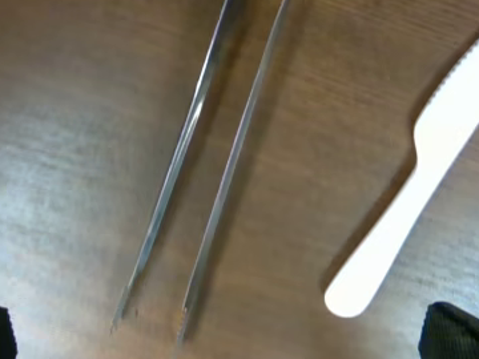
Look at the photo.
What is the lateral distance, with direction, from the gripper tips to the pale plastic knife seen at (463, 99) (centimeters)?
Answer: That's 10.0 centimeters right.
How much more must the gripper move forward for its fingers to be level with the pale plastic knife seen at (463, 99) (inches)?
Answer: Something like 4.0 inches.
